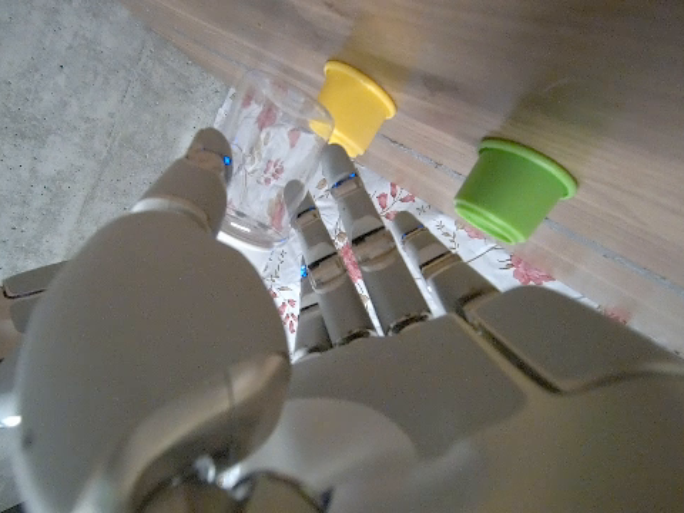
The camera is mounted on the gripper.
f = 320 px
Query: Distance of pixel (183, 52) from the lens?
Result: approx. 633 mm
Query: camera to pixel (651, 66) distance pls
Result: approx. 85 mm
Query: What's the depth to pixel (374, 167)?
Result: approx. 523 mm
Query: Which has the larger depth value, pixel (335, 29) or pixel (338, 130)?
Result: pixel (338, 130)
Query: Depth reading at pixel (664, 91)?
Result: approx. 90 mm
